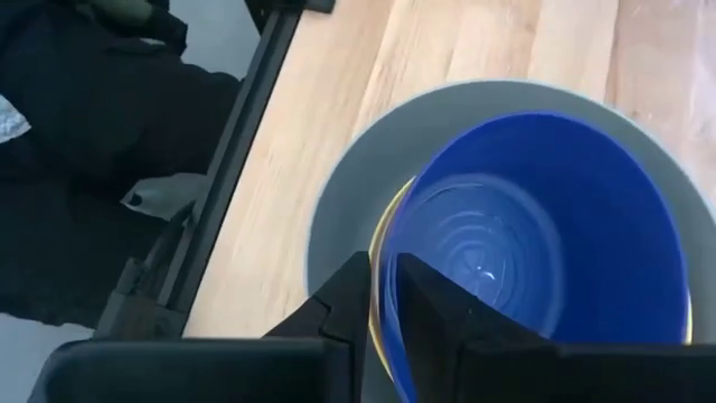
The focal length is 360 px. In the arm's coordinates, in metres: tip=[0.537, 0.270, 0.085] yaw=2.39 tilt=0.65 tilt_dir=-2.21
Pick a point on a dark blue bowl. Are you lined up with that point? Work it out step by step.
Dark blue bowl: pixel (537, 236)
Spot straight below the gripper: (388, 285)
Gap right in the image ~ 0.060 m
Gap up in the image ~ 0.015 m
Image right, in the arm's axes = (cos(yaw), sin(yaw)) = (cos(2.39), sin(2.39)) = (-0.731, 0.683)
Image up, in the arm's axes = (-sin(yaw), cos(yaw)) = (-0.683, -0.731)
Move = gap right * image right + gap up * image up = 0.060 * (-0.731, 0.683) + 0.015 * (-0.683, -0.731) = (-0.054, 0.030) m
Goal = tip + move = (0.537, 0.270) + (-0.054, 0.030) = (0.483, 0.300) m
Distance to move = sqrt((-0.054)**2 + 0.030**2) = 0.062 m
Lined up (within 0.02 m)? 0.062 >= 0.02, so no
